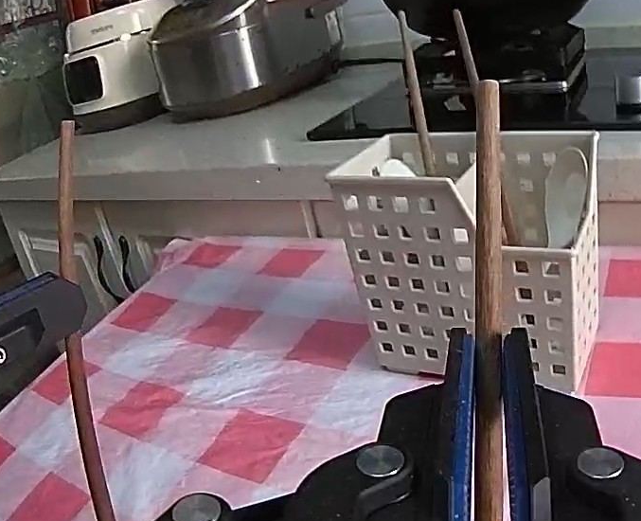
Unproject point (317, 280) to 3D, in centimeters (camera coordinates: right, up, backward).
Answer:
(-0.3, -1.9, -55.6)

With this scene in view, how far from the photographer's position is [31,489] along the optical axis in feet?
1.233

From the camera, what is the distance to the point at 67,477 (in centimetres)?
38.1

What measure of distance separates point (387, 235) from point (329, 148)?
280 mm

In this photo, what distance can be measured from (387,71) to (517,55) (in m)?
0.361

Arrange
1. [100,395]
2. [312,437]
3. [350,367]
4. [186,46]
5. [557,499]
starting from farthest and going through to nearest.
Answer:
1. [186,46]
2. [100,395]
3. [350,367]
4. [312,437]
5. [557,499]

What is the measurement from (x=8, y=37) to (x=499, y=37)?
1.203 meters

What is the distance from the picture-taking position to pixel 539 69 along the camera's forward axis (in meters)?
0.639

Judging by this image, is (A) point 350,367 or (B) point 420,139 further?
(A) point 350,367

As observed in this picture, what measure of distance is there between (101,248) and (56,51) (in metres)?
0.898

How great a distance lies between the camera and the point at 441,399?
3.89 inches

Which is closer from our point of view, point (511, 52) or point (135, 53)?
point (511, 52)

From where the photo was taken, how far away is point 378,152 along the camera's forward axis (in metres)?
0.393

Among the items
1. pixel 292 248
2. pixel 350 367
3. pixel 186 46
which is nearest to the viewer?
pixel 350 367

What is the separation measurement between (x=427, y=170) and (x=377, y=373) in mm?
148

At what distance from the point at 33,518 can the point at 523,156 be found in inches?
16.55

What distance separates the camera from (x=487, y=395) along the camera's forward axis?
113 mm

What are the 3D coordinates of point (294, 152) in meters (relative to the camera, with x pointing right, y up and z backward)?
(-0.029, 0.114, -0.627)

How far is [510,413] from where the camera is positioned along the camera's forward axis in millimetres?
94

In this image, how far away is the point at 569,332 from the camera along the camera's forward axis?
1.018ft

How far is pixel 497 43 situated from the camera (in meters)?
0.668

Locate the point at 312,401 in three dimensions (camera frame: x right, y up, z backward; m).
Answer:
(-0.008, -0.098, -0.404)

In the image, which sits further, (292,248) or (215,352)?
(292,248)
